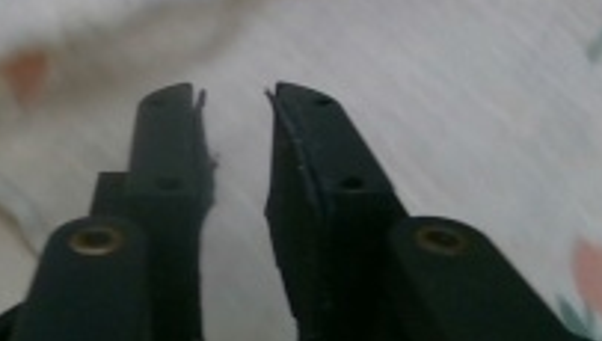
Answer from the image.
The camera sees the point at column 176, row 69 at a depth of 14.7 centimeters.
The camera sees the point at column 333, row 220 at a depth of 7.6 centimeters.
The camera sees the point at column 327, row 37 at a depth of 16.7 centimeters.
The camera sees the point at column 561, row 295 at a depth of 15.9 centimeters.
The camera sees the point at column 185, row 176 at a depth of 8.1 centimeters.
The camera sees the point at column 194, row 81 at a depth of 14.8 centimeters.
